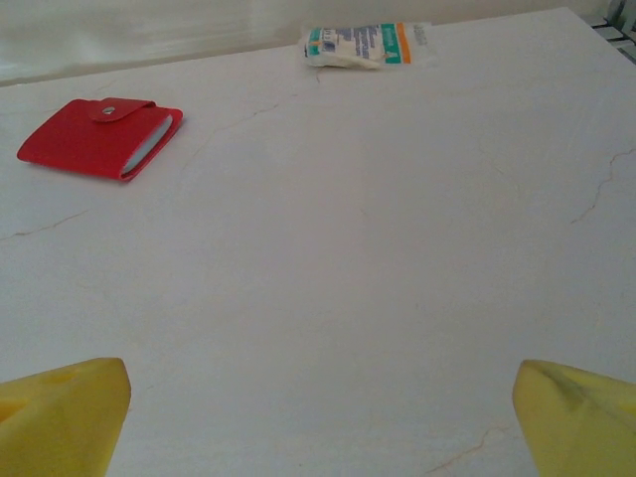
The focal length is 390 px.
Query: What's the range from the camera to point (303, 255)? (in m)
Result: About 0.216 metres.
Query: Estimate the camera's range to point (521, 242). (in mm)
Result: 203 millimetres from the camera.
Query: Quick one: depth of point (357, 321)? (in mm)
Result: Depth: 186 millimetres.
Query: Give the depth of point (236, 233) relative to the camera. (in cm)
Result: About 23.3 centimetres.
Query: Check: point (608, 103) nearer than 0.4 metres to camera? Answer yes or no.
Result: Yes
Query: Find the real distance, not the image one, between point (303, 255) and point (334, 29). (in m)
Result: The distance is about 0.274 metres.
